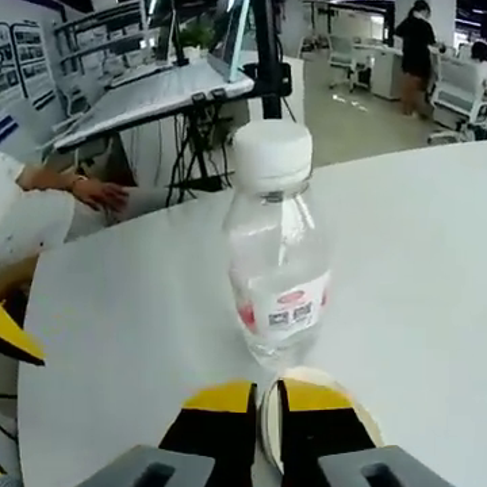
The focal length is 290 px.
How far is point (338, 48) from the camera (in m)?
3.258
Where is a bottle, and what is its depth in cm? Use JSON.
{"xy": [277, 246], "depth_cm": 12.4}
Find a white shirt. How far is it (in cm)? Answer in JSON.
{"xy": [25, 219], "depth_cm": 58.1}
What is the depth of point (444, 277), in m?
0.258
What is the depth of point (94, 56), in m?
3.130
